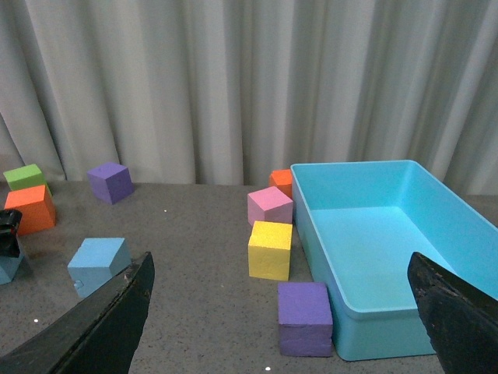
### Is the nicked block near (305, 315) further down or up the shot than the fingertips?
Down

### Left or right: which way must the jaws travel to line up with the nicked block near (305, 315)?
Right

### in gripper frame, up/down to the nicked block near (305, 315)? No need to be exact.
Down by 8 inches

